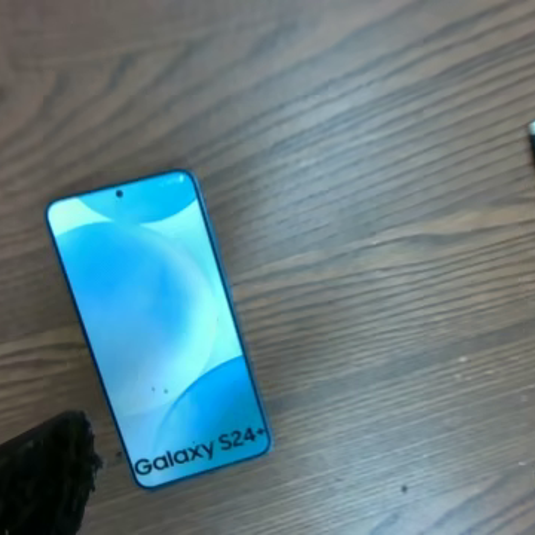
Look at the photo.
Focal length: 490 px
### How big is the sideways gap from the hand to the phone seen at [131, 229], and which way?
Just about 0.097 meters to the left.

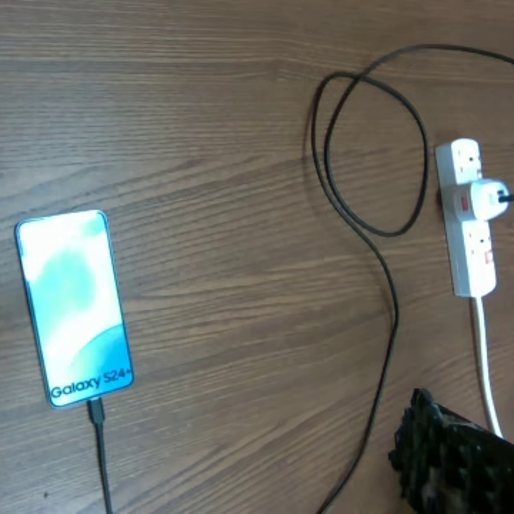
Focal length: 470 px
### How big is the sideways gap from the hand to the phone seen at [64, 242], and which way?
Just about 0.104 meters to the left.

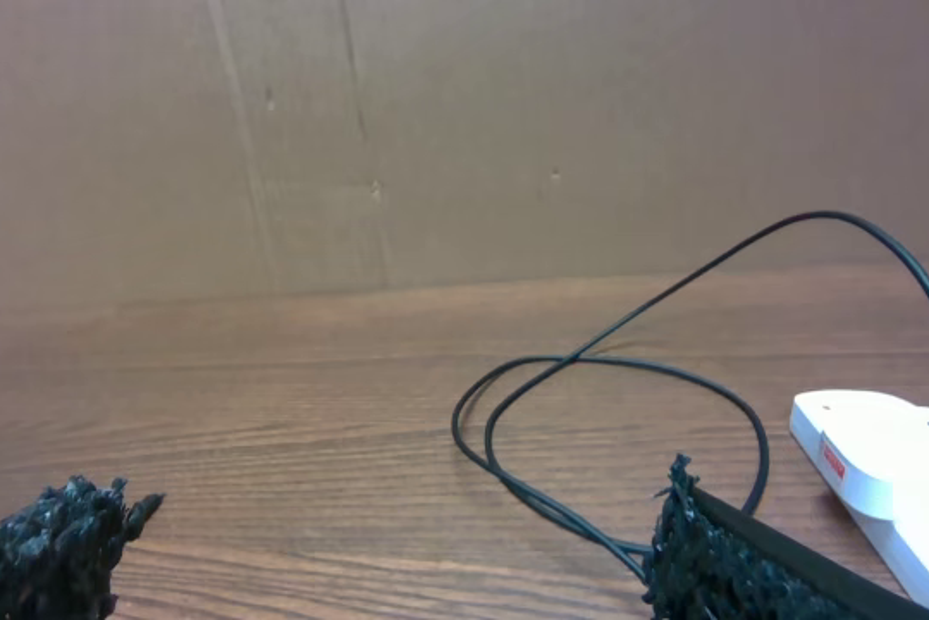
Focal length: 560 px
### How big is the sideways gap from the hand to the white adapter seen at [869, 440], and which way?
Just about 0.232 meters to the right.

